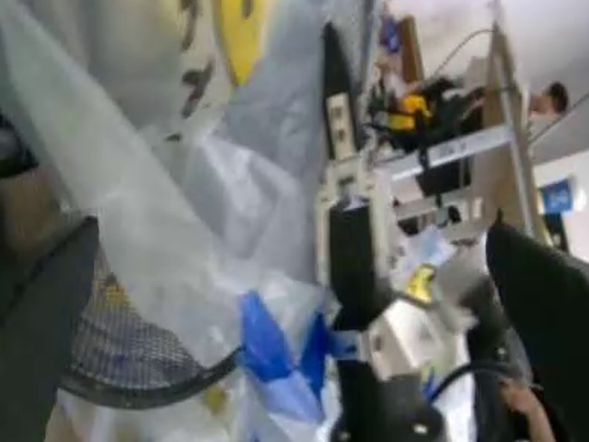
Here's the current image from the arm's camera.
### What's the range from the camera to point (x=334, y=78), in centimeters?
Around 29.8 centimeters

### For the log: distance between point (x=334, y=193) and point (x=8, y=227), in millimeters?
Around 474 millimeters

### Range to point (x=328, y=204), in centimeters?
Around 30.3 centimeters

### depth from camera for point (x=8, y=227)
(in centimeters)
Around 58.4 centimeters

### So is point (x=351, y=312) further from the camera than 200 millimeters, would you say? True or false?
True

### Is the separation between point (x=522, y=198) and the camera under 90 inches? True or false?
True

